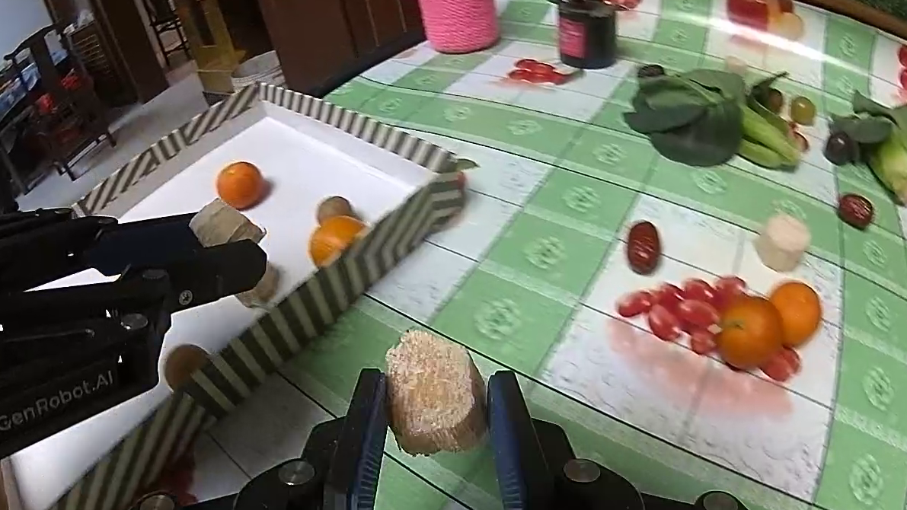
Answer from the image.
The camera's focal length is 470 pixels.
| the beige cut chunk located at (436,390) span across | 2.4 centimetres |
